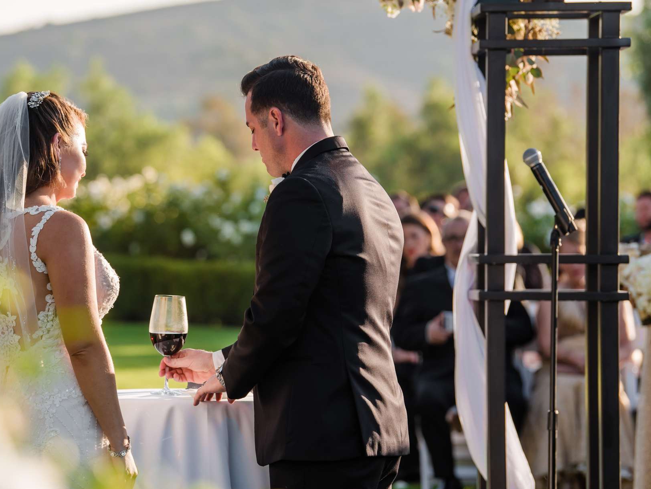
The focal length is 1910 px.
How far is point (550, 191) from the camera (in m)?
6.164
